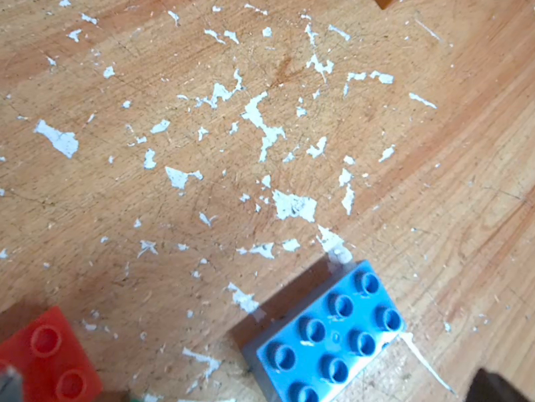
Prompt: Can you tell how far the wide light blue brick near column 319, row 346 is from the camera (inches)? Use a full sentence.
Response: Along the camera's viewing axis, the wide light blue brick near column 319, row 346 is 7.0 in out.

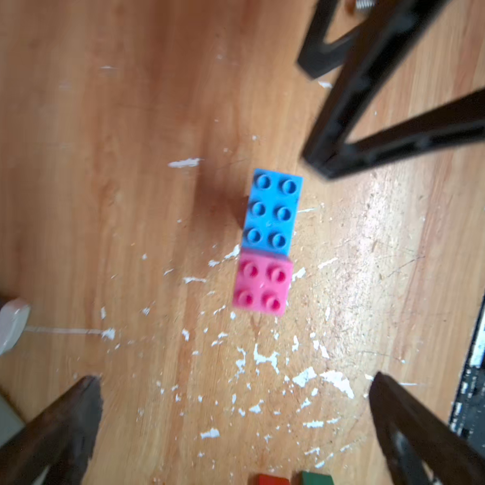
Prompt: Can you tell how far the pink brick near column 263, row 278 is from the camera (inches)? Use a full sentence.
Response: Along the camera's viewing axis, the pink brick near column 263, row 278 is 6.2 in out.

